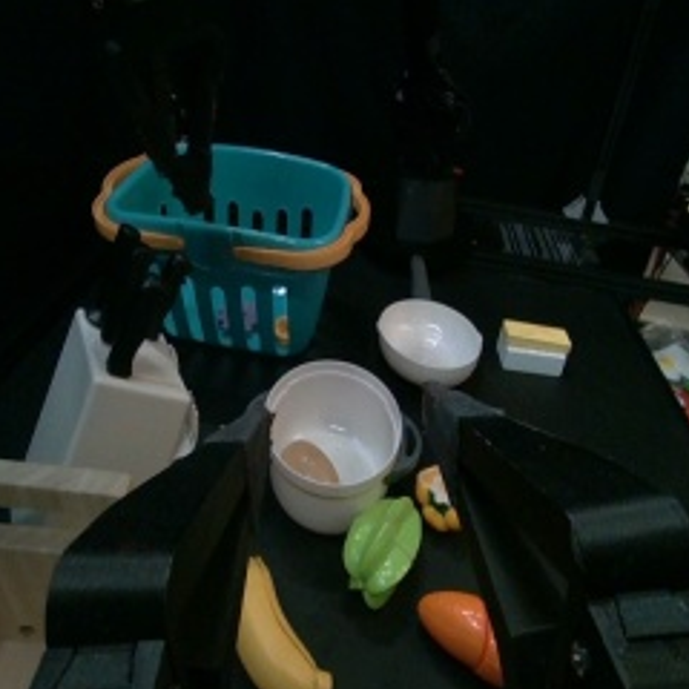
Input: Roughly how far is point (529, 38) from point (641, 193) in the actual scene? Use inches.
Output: Approx. 13.1 in.
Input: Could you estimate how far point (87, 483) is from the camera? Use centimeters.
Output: Approx. 23.0 cm.
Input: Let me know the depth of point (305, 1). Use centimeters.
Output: Approx. 83.8 cm.
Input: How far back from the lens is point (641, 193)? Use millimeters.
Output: Approx. 911 mm.
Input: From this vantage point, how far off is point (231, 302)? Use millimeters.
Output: Approx. 490 mm.
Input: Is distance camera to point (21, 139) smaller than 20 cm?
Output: No.
